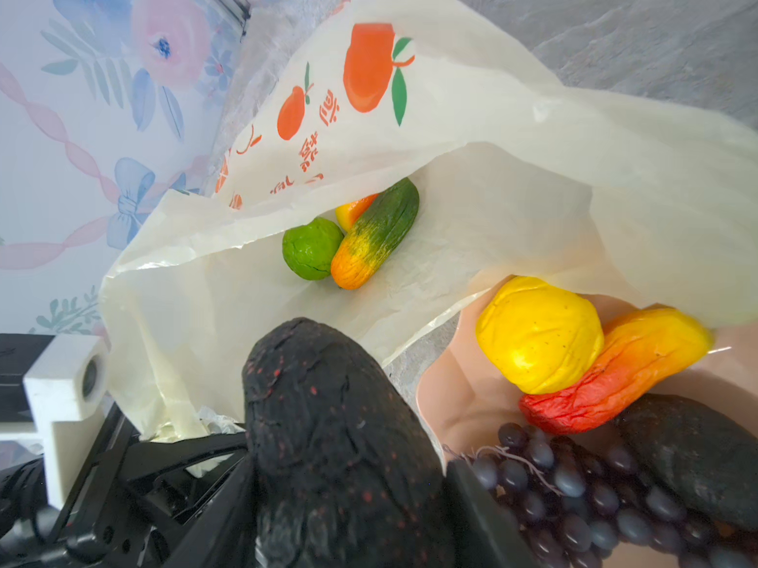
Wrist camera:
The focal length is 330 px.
In a left-right flipped copy of this picture, which side would the yellow fruit at pixel (540, 335) be on relative to the bright green round fruit at pixel (309, 242), left or right?
=> Left
If the image were rotated 180 degrees in its own plane, which side of the yellow fruit at pixel (540, 335) would the bright green round fruit at pixel (309, 242) be on, left or right?
=> Right
In top-left-origin pixel coordinates, would checking whether the y of the long orange-green fruit at pixel (381, 228) is below the y of the yellow fruit at pixel (540, 335) numerically return true?
=> Yes
If a torch held at the camera lights two identical objects, which ends up lit more weakly, the long orange-green fruit at pixel (381, 228) or the yellow fruit at pixel (540, 335)?
=> The long orange-green fruit
